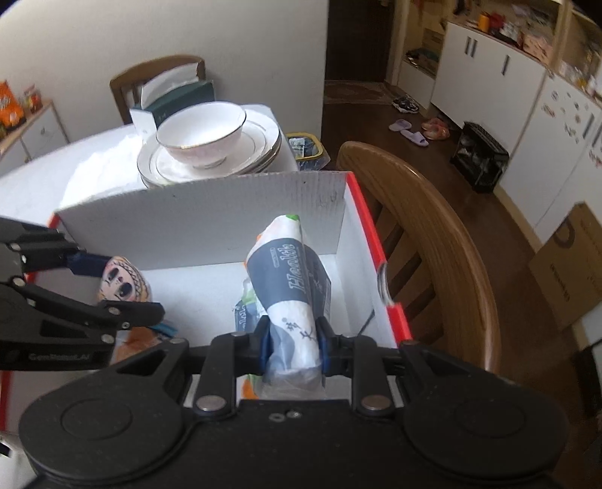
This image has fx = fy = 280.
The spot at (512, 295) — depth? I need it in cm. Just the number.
111.9
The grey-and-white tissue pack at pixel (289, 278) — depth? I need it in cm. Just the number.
12.4
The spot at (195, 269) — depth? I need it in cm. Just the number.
28.5
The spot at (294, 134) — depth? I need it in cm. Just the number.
129.9
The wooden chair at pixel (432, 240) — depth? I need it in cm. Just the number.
31.7
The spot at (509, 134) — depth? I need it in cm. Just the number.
124.7
